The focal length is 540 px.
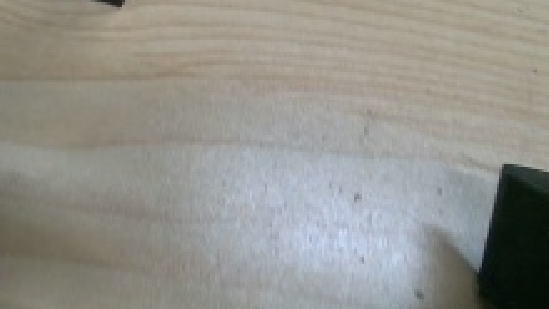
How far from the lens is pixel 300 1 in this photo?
6.24 inches

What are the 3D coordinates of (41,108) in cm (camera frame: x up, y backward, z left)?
(1.2, -13.6, 6.2)

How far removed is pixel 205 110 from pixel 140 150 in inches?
0.79

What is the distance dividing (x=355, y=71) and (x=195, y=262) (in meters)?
0.07

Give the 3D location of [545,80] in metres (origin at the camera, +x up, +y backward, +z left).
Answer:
(0.020, -0.157, -0.071)

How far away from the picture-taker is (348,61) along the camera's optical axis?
15.3 centimetres

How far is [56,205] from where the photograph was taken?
0.13 m

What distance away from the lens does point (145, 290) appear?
4.86 inches

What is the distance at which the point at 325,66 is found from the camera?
152 millimetres

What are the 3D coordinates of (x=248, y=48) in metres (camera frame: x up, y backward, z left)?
(0.029, -0.151, 0.008)

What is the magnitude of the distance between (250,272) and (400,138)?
2.06 inches

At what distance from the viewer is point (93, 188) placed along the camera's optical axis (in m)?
0.13

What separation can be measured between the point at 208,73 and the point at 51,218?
5.6 cm

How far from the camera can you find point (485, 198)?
0.464 ft

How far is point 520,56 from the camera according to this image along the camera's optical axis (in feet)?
0.53

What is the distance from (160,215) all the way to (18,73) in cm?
5.7

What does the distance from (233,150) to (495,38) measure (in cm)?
8.1

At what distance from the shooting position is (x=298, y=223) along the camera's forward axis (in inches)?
5.29
